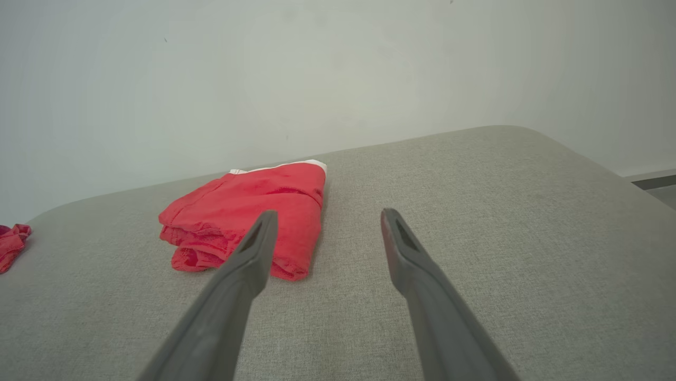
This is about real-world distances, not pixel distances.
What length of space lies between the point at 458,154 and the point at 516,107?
33.1cm

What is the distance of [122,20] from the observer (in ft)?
1.589

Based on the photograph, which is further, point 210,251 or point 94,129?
point 94,129

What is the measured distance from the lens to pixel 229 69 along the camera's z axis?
53.8cm

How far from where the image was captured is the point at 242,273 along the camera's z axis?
3.01 inches

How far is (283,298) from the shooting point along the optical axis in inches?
8.87

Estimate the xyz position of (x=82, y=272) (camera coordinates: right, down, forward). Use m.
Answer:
(-0.310, 0.075, 0.295)

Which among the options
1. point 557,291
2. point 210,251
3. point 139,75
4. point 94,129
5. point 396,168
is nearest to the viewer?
point 557,291

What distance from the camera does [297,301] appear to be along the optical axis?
22.1 centimetres

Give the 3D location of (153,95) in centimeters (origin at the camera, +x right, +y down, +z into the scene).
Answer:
(-41.7, -25.7, 56.4)

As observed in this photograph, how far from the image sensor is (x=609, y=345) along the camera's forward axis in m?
0.158

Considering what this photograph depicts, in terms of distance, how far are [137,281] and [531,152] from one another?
52.2 centimetres

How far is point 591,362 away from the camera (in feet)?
0.505

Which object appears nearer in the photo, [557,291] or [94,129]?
[557,291]

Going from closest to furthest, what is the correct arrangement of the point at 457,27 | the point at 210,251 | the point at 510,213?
the point at 210,251 → the point at 510,213 → the point at 457,27

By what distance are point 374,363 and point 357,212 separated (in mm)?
157

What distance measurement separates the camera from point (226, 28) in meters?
0.496

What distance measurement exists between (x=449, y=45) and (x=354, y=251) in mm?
498

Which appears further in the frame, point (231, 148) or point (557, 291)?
point (231, 148)

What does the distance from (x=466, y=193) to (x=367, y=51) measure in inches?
15.24

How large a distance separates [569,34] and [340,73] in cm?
46.5

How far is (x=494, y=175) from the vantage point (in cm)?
31.8

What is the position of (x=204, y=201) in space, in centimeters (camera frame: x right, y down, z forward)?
(-14.3, -0.9, 27.0)
